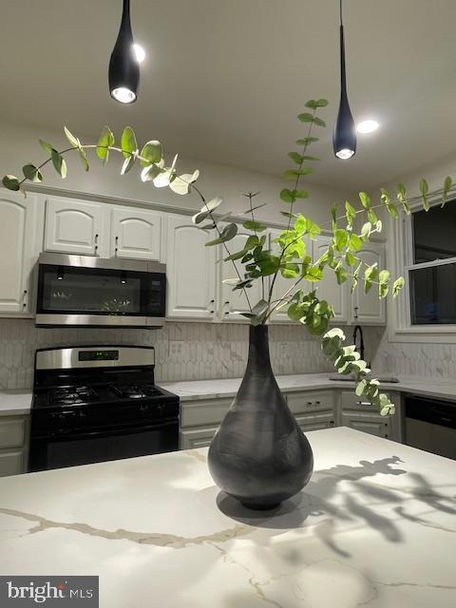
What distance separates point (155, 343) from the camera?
2982mm

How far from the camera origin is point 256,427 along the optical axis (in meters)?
0.75

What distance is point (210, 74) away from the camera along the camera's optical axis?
7.14 feet

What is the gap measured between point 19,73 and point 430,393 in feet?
10.4

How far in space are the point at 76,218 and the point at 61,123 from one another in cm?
72

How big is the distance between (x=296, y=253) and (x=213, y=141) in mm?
2413

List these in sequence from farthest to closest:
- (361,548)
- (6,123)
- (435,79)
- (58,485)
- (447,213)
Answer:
(447,213) > (6,123) > (435,79) > (58,485) > (361,548)

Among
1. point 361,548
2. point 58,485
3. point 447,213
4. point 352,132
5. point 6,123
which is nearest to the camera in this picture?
point 361,548

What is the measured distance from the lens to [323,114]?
8.30ft

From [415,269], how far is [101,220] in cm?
272

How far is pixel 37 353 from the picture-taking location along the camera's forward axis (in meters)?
2.51

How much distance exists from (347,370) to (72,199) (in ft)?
7.53

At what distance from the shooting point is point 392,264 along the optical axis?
3.63m

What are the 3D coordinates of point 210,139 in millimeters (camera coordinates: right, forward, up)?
(-131, 2877, 1226)

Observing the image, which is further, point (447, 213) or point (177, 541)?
point (447, 213)

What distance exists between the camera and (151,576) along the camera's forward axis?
58cm

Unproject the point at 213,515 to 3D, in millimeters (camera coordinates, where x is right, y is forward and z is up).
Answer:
(-29, 774, -423)

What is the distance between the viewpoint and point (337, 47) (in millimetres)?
1980

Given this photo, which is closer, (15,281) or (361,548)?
(361,548)

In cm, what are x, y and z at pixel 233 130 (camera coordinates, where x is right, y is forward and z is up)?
(4, 276, 124)

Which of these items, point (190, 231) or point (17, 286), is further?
point (190, 231)

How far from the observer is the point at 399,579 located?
570 millimetres

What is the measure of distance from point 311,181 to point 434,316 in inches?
64.4
